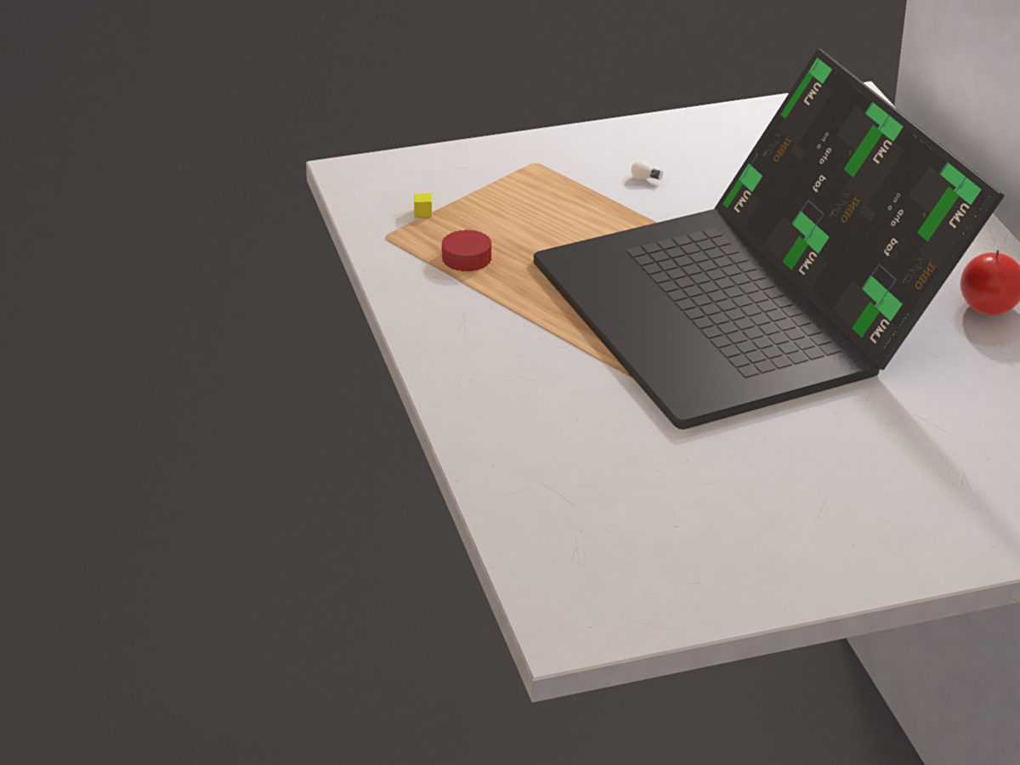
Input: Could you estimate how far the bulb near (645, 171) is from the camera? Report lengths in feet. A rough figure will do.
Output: 8
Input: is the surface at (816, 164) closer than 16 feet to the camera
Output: yep
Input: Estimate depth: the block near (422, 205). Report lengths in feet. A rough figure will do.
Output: 8
